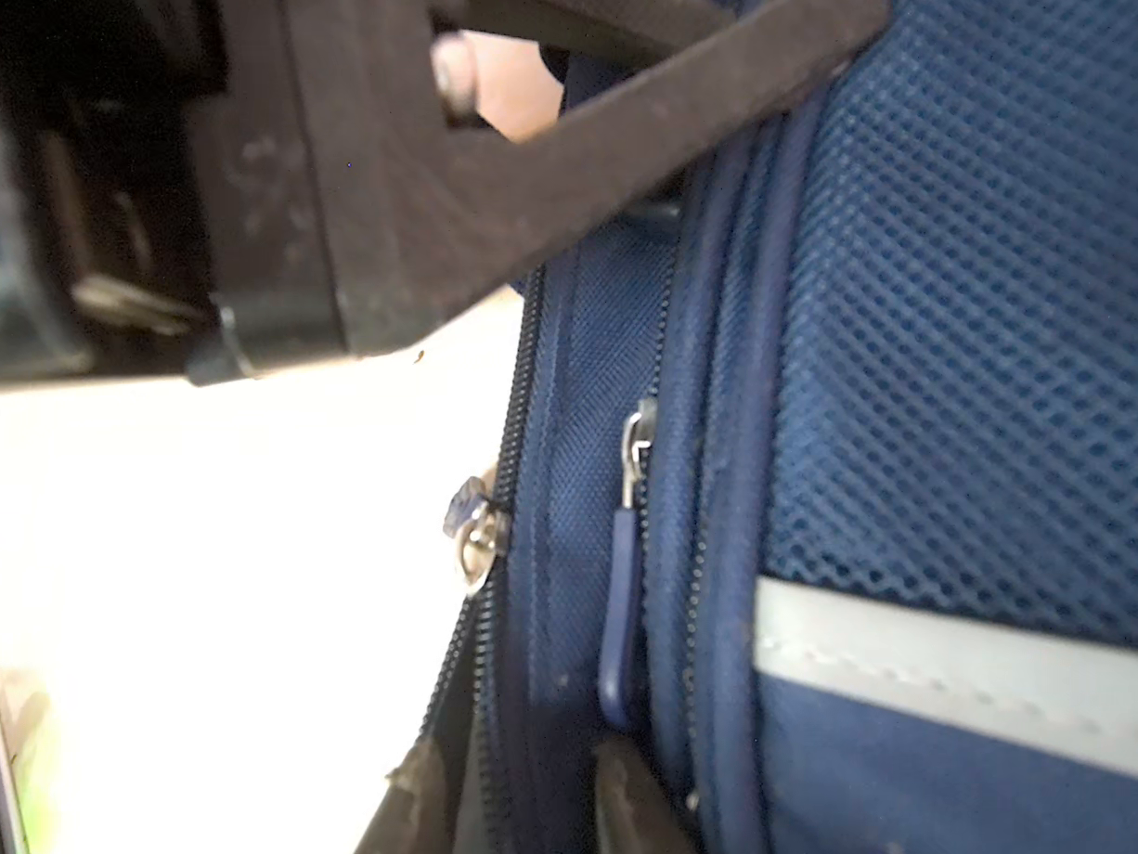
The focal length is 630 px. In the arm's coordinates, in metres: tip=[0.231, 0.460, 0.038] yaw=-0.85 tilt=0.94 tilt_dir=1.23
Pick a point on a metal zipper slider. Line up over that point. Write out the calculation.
Metal zipper slider: at (621, 662)
Spot straight below the gripper: (509, 801)
Gap right in the picture ≈ 0.021 m
Gap up in the picture ≈ 0.019 m
Picture right, in the arm's axes = (cos(yaw), sin(yaw)) = (cos(-0.85), sin(-0.85)) = (0.660, -0.751)
Picture up, in the arm's axes = (-sin(yaw), cos(yaw)) = (0.751, 0.660)
Move = gap right × picture right + gap up × picture up = 0.021 × (0.660, -0.751) + 0.019 × (0.751, 0.660) = (0.028, -0.003) m
Target = tip + move = (0.231, 0.460) + (0.028, -0.003) = (0.259, 0.457) m
Length of the move = √(0.028² + (-0.003)²) = 0.028 m
Lined up already (within 0.02 m)? 0.028 ≥ 0.02, so no
